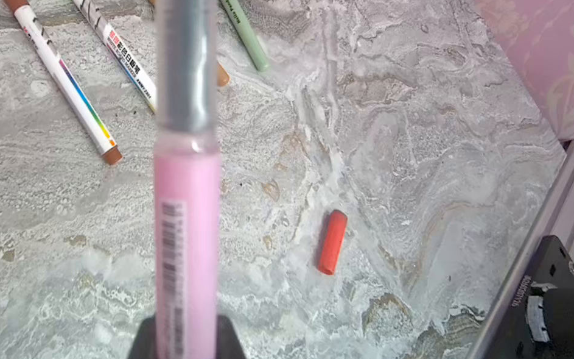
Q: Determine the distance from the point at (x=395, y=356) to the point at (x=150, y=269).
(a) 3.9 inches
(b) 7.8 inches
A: b
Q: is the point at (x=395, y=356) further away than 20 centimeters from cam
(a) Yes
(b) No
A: a
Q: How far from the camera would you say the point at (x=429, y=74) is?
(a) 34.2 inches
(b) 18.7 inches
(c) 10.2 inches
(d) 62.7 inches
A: b
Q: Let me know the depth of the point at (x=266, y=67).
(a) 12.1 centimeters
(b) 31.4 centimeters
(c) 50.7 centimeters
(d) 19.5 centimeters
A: b
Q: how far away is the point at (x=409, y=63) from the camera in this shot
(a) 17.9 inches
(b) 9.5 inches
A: a
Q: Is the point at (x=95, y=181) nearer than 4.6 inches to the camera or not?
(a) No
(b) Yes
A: a
